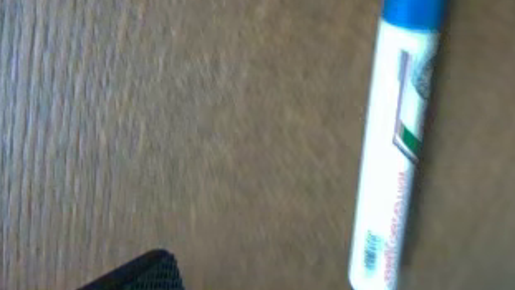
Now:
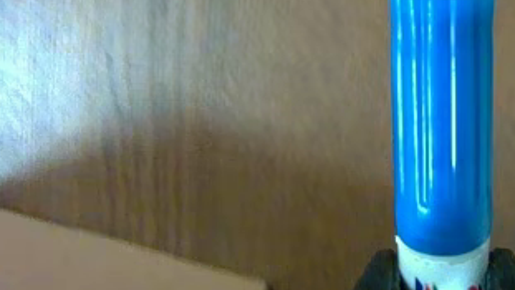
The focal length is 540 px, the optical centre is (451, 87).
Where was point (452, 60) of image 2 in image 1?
moved
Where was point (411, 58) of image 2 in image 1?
moved
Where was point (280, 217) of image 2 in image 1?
out of view
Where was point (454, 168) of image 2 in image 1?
moved
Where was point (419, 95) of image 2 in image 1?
moved
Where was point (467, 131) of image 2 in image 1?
moved
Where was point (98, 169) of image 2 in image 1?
out of view
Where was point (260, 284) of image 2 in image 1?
out of view
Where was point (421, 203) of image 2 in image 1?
moved
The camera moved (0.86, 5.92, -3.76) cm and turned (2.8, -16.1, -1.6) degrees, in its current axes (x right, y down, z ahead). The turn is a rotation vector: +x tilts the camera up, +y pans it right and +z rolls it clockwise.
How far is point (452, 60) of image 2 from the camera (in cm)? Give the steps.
In image 1: it moved, so can't triangulate
Estimated depth ≈ 7.1 cm
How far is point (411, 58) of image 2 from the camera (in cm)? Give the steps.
In image 1: it moved, so can't triangulate
Estimated depth ≈ 7.3 cm
